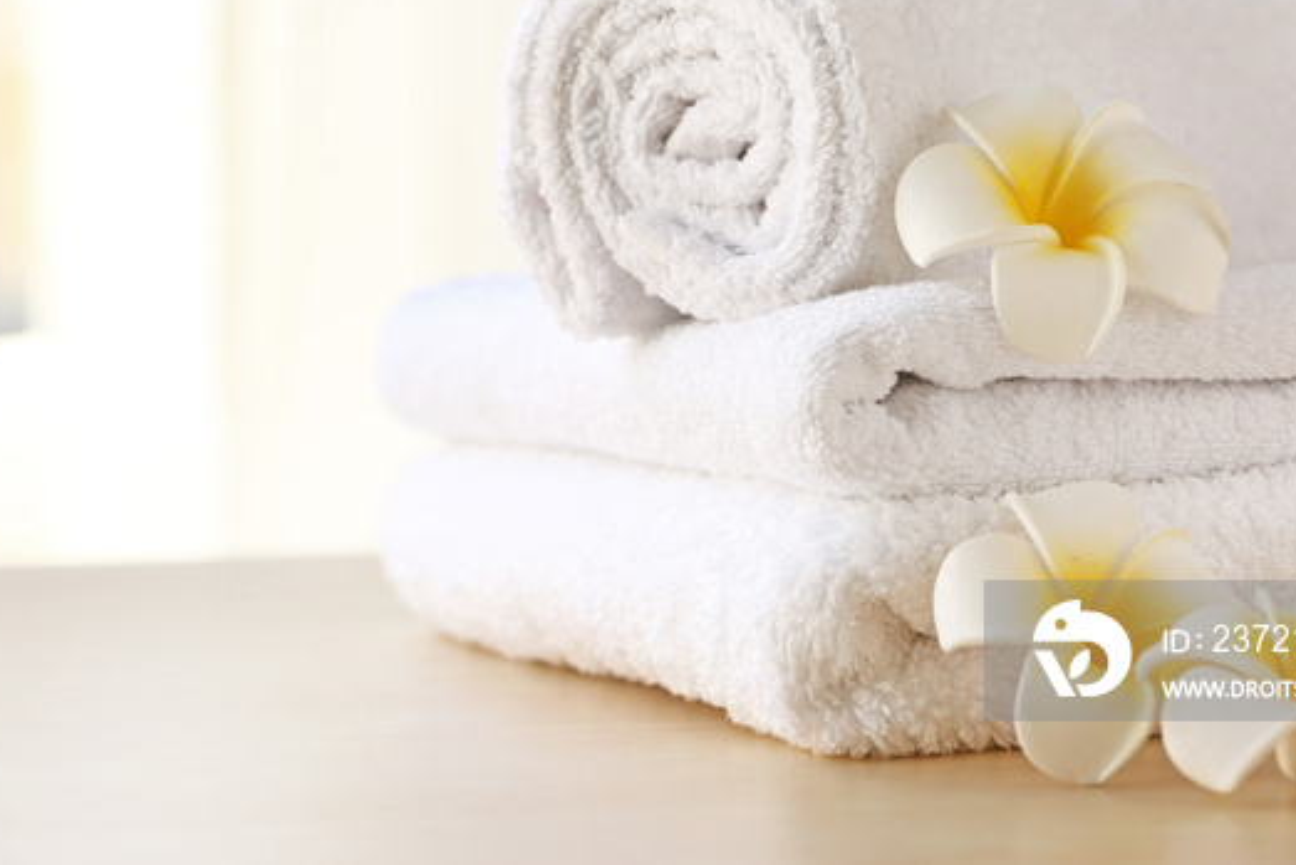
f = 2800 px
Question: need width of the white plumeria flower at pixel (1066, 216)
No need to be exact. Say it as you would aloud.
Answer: seventy-six millimetres

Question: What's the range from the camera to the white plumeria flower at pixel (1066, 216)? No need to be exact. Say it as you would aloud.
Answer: six hundred fifty-four millimetres

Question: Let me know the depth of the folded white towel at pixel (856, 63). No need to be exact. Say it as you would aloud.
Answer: six hundred forty-two millimetres

